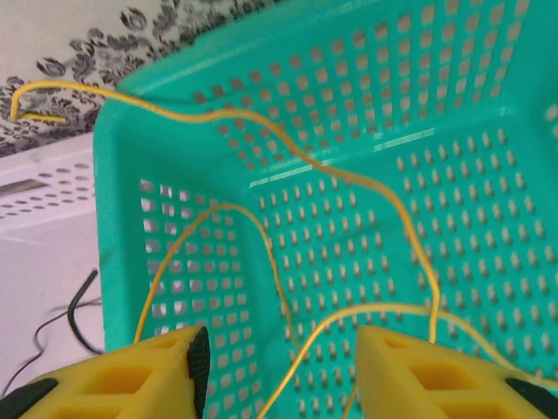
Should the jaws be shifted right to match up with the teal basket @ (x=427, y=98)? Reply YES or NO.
YES
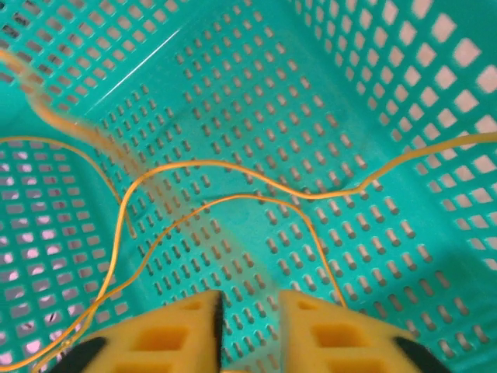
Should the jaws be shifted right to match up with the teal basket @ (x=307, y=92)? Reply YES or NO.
YES
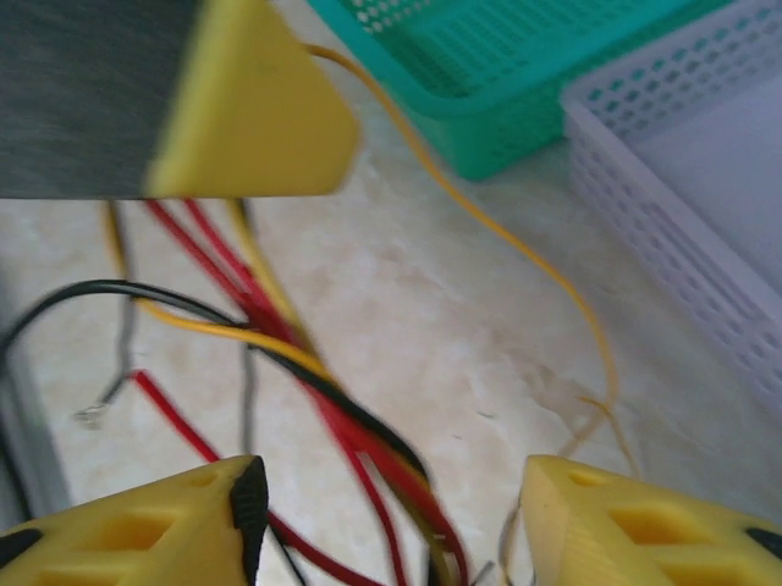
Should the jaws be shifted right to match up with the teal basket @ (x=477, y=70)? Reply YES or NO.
YES
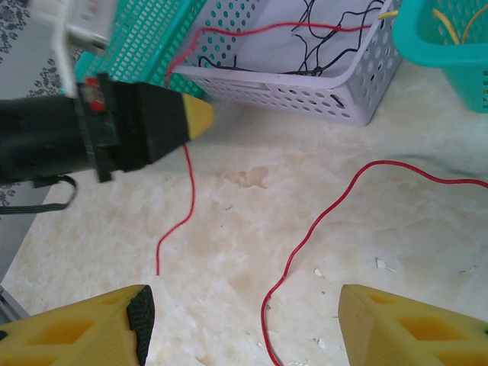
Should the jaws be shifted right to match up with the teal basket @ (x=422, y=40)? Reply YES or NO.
YES
